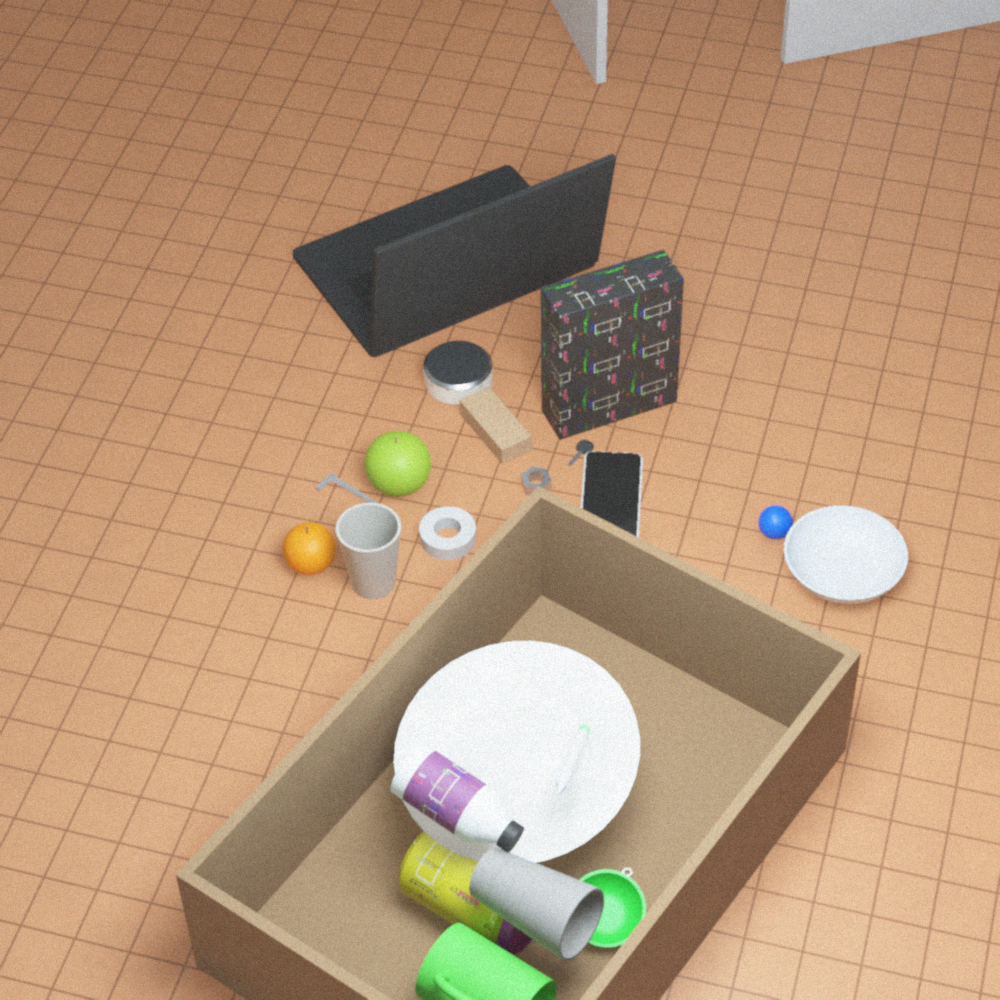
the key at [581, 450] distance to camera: 2.77 m.
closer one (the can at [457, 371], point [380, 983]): Point [380, 983].
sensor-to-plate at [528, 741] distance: 2.38 m.
